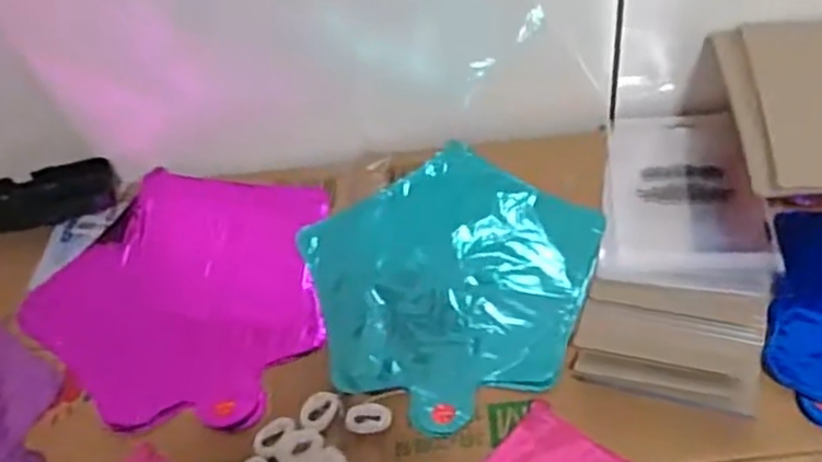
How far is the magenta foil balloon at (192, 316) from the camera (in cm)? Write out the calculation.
Opposite edges: (19, 310), (320, 310)
Real span ~ 23.6 cm
Span in pixels = 320 - 19 = 301 px
Focal length ~ 750 px
Depth = focal length * real span / span in pixels = 750 * 23.6 / 301 = 58.8 cm
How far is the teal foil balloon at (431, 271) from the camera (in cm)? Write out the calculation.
Opposite edges: (297, 240), (602, 238)
Real span ~ 23.4 cm
Span in pixels = sqrt((602 - 297)**2 + (240 - 238)**2) = 305 px
Depth = focal length * real span / span in pixels = 750 * 23.4 / 305 = 57.5 cm
